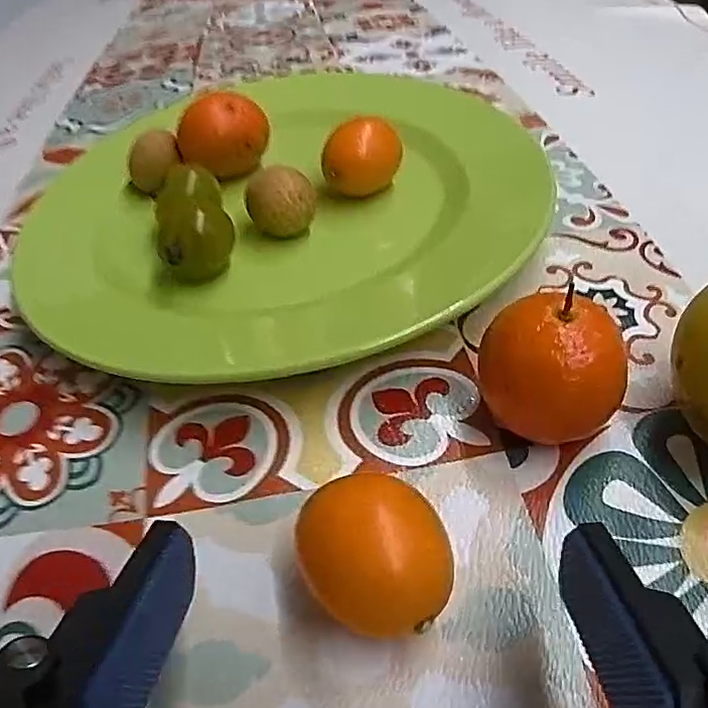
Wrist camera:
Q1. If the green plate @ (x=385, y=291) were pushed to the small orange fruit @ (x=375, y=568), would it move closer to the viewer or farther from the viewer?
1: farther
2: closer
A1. 2

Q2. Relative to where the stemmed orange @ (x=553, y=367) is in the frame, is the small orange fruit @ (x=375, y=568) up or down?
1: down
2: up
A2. 1

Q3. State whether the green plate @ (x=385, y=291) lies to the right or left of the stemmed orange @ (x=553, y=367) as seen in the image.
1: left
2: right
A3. 1

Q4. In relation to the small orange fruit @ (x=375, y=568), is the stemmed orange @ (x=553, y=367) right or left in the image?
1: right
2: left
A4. 1

